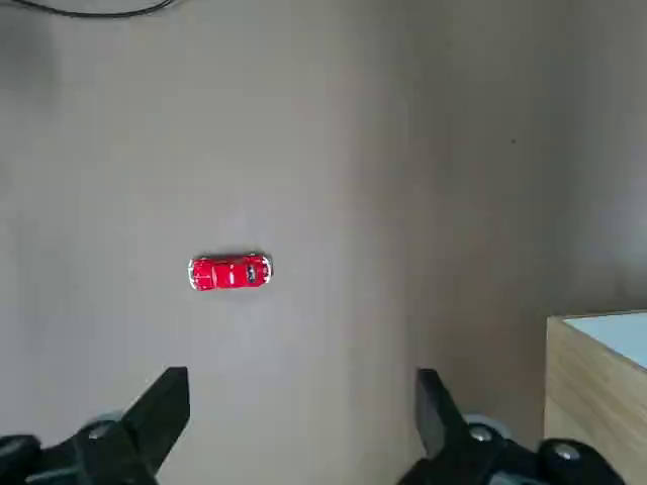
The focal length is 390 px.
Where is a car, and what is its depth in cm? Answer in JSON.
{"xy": [229, 274], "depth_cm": 54.4}
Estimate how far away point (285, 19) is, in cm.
51.2
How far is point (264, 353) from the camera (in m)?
0.593
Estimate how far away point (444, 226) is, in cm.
56.2
